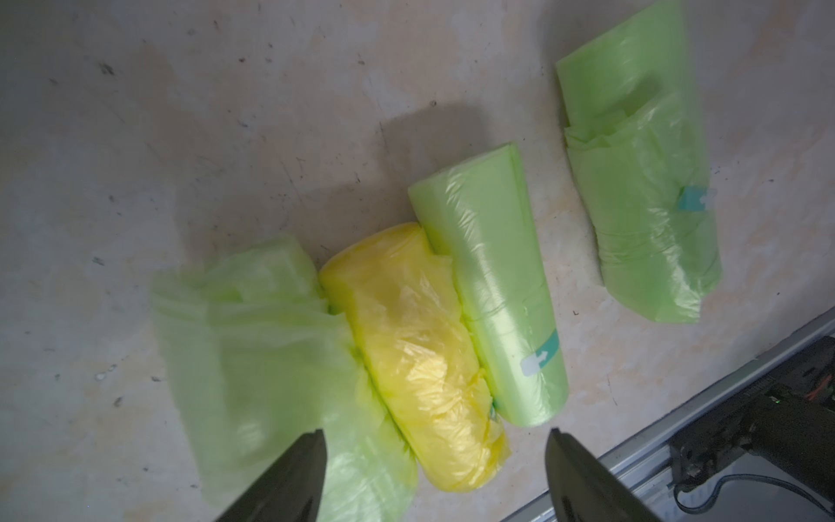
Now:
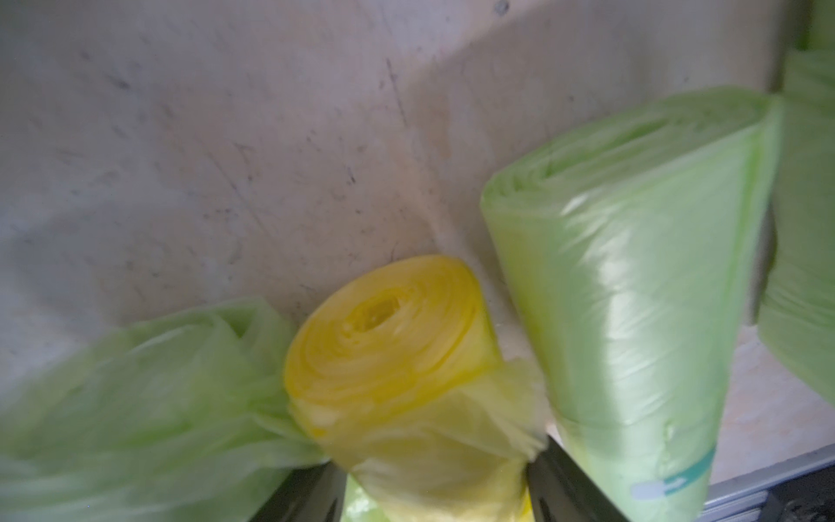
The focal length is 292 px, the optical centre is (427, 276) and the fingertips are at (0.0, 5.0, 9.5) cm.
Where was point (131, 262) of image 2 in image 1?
[217, 225]
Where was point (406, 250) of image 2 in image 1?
[387, 224]
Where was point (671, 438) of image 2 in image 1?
[527, 314]
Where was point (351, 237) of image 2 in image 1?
[355, 214]
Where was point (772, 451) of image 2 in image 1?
[657, 401]
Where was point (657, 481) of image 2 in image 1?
[532, 355]
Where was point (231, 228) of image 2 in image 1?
[284, 206]
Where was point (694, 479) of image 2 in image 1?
[552, 354]
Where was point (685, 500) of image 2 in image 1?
[553, 373]
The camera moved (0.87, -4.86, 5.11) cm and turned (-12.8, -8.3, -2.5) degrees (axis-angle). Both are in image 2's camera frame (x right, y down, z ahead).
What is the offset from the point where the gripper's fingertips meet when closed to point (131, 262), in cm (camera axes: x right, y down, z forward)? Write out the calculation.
Same point in image 1: (217, 225)
Lens distortion: small
With the camera's turn undone = (217, 225) rotated by (12.8, 8.3, 2.5) degrees = (268, 153)
Shift in x = 268 − 131 = 137 px
Pixels from centre = 268 − 427 = -159 px
Depth = (focal length × move right − pixels from centre × move ahead) / shift = (292 × 0.87 − (-159) × 5.11) / 137 = (254.04 − (-812.49)) / 137 = 1066.53 / 137 = 7.8 cm
Right of the camera = (x − centre x) × depth / focal length = (131 − 427) × 7.8 / 292 = -7.9 cm
Down from the camera = (y − centre y) × depth / focal length = (262 − 276) × 7.8 / 292 = -0.4 cm
Offset = (right, down, depth) − fingertips = (-7.9, -0.4, 7.8) − (0.0, 5.0, 9.5) = (-7.9, -5.4, -1.7) cm
Would the fingertips close on that exact spot? no
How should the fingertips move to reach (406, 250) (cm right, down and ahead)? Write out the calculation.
Same point in image 1: (387, 224)
Lens distortion: small
With the camera's turn undone = (387, 224) rotated by (12.8, 8.3, 2.5) degrees = (432, 153)
Shift in y = 153 − 250 = -97 px
Pixels from centre = 153 − 276 = -123 px
Depth = (focal length × move down − pixels from centre × move ahead) / shift = (292 × (-4.86) − (-123) × 5.11) / (-97) = (-1419.12 − (-628.53)) / (-97) = -790.59 / (-97) = 8.2 cm
Right of the camera = (x − centre x) × depth / focal length = (406 − 427) × 8.2 / 292 = -0.6 cm
Down from the camera = (y − centre y) × depth / focal length = (250 − 276) × 8.2 / 292 = -0.7 cm
Offset = (right, down, depth) − fingertips = (-0.6, -0.7, 8.2) − (0.0, 5.0, 9.5) = (-0.6, -5.7, -1.3) cm
Would the fingertips close on that exact spot? no
